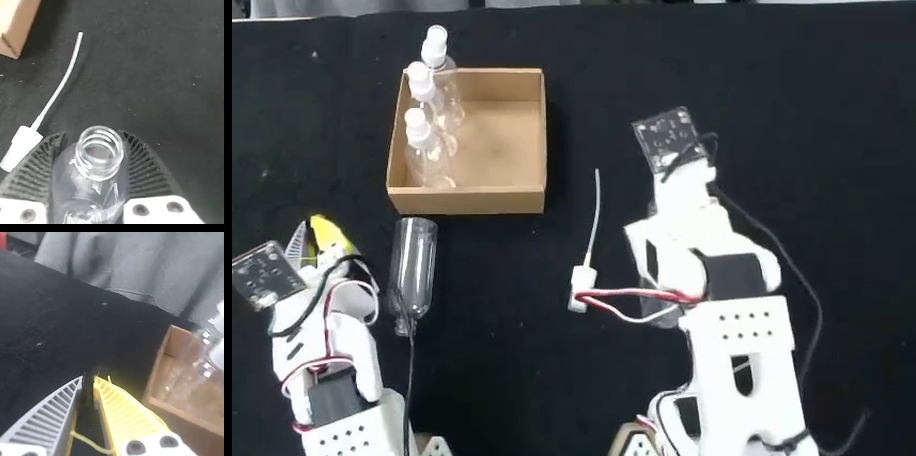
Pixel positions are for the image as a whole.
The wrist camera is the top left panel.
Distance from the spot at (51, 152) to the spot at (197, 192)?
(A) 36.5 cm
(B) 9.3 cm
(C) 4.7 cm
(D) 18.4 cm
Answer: (D)
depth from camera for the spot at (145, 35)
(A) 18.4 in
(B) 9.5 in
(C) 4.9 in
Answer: (B)
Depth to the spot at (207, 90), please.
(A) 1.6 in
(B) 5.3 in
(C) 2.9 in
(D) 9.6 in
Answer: (D)
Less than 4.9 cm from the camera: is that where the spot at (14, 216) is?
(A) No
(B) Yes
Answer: (A)
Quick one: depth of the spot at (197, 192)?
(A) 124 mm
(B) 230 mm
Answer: (B)
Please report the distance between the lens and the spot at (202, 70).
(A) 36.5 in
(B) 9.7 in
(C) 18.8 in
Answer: (B)
